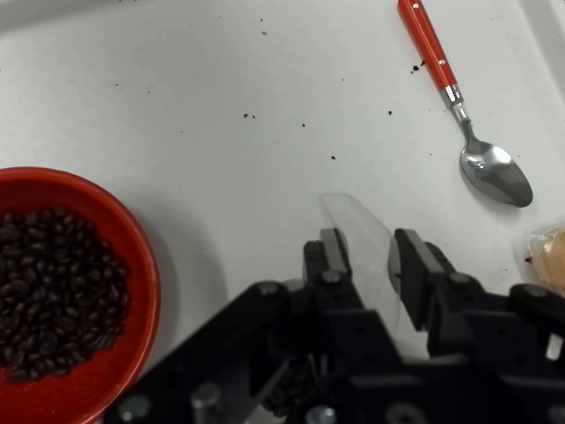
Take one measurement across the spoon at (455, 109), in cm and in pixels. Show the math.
True size ≈ 15.3 cm
Edge pixels: (412, 36), (512, 205)
Size in the image = sqrt((512 - 412)^2 + (205 - 36)^2) = 196 px
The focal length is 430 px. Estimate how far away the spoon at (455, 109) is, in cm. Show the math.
Depth = focal length * true size / size in the image = 430 * 15.3 / 196 = 33.6 cm
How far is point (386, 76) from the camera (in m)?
0.344
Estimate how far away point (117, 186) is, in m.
0.323
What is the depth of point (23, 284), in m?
0.295
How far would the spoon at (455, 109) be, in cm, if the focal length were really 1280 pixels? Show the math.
Depth = focal length * true size / size in the image = 1280 * 15.3 / 196 = 99.9 cm
